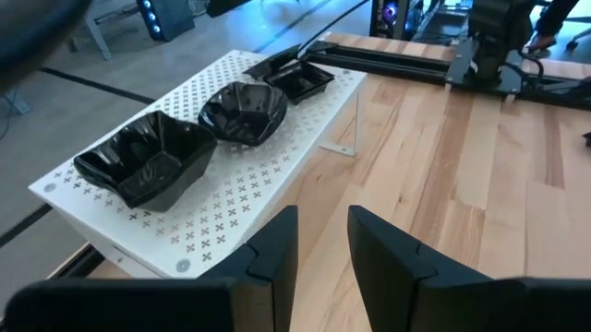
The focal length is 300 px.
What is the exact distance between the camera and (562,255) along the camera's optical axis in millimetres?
333

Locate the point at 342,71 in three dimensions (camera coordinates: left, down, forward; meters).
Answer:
(-0.058, -0.127, 0.388)

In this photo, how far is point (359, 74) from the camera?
381 millimetres

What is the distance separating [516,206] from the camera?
0.384m

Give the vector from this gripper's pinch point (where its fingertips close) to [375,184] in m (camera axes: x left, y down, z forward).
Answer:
(-0.101, 0.004, 0.319)

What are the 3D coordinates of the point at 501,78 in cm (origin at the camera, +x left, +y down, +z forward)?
(-38.1, -16.8, 55.2)

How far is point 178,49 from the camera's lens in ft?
9.399

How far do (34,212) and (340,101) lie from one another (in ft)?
6.055

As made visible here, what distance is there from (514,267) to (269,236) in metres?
0.362

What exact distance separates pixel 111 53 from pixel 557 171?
3.515m

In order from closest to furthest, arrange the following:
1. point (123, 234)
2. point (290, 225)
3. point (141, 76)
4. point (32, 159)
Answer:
point (290, 225) → point (123, 234) → point (32, 159) → point (141, 76)

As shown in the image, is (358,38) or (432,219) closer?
(432,219)

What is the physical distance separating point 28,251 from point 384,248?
5.979 ft

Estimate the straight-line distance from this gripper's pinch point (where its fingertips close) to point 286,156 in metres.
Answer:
0.174

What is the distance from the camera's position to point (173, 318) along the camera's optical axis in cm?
3.7

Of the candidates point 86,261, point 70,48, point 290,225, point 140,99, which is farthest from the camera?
point 70,48

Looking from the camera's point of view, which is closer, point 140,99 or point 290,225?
point 290,225

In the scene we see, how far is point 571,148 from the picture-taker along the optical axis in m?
0.447

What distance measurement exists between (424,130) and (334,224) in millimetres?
247

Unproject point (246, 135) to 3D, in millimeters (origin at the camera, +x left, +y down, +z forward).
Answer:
(46, -31, 270)

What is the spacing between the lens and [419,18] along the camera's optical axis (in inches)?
90.98

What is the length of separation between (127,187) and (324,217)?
23.4 centimetres

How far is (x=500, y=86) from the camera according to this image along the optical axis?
54.2cm

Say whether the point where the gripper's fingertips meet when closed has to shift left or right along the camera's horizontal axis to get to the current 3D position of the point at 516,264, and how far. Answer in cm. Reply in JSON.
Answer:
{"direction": "right", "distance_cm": 23.4}

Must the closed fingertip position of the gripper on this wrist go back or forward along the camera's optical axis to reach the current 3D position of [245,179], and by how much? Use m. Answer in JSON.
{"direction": "forward", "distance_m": 0.153}

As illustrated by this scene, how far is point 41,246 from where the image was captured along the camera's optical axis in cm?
136.2

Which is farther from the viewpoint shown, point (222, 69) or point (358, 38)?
point (358, 38)
